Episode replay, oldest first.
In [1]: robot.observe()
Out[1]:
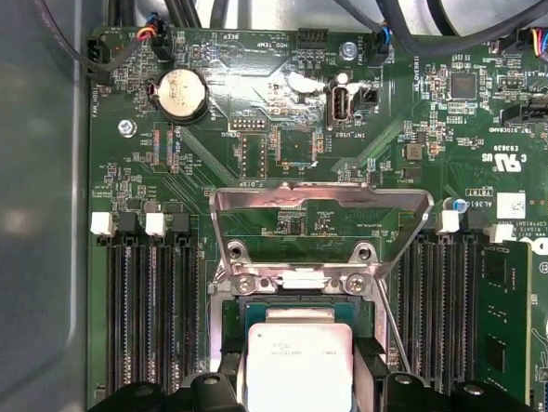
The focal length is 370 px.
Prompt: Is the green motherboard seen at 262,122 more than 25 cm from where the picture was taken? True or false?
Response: False

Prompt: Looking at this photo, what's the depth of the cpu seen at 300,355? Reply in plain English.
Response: 14.5 cm, roughly.

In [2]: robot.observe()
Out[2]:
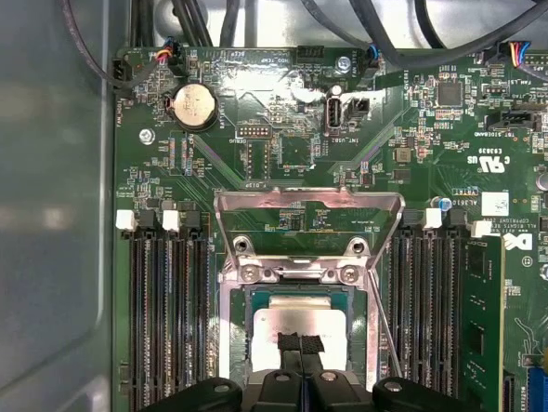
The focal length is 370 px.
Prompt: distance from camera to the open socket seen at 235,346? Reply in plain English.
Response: Estimated at 17.7 cm.

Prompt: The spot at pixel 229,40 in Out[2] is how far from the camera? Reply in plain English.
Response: 19.5 cm from the camera.

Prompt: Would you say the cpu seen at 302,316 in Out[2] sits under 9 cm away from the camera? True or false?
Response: False

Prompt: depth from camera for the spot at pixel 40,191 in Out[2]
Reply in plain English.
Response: The depth is 13.2 cm.

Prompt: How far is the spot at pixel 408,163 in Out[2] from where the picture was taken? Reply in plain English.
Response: I'd estimate 17.7 cm.

